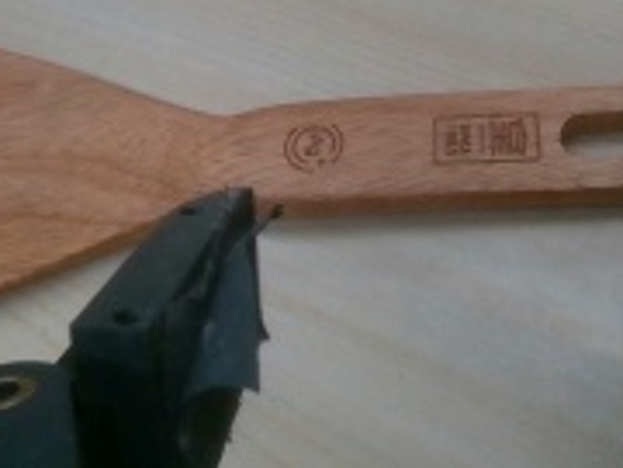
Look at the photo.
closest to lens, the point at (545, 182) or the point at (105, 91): the point at (545, 182)
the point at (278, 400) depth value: 0.150 m
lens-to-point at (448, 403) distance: 0.142 m
